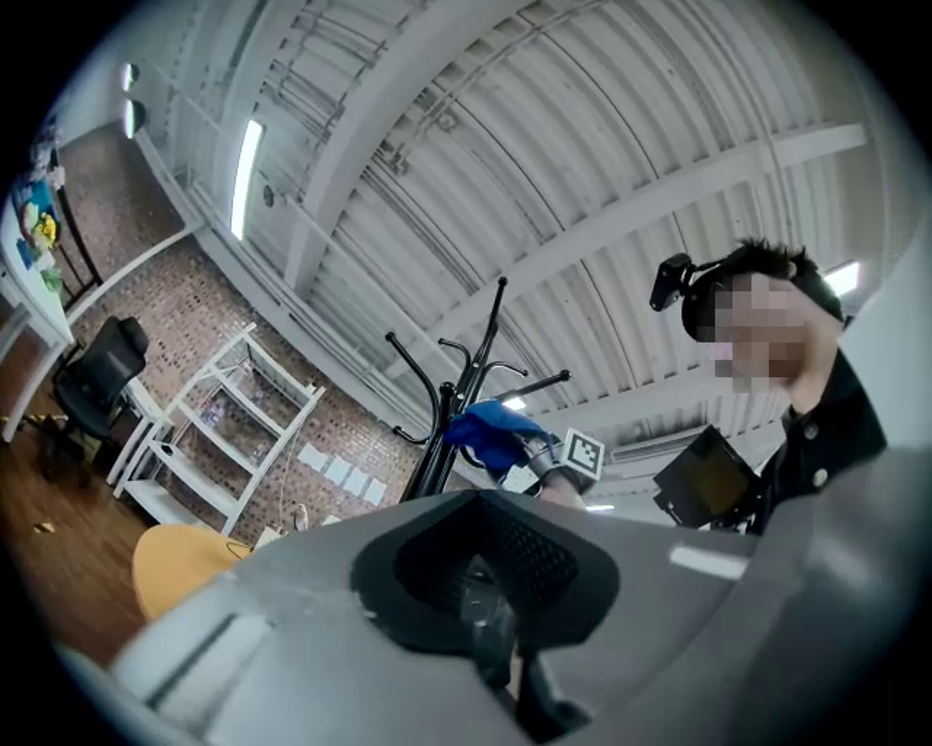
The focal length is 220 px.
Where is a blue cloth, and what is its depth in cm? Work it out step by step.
Pixel: (487, 426)
Edges: (479, 459), (515, 412)
Apparent size = sqrt((515 - 479)^2 + (459 - 412)^2) = 59 px
Actual size ≈ 9.4 cm
Distance from the camera = focal length * actual size / apparent size = 220 * 9.4 / 59 = 35.1 cm
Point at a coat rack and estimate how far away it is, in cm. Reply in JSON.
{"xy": [447, 399], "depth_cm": 29.4}
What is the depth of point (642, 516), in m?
3.399
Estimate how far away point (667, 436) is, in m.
2.199
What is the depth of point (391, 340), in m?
0.439
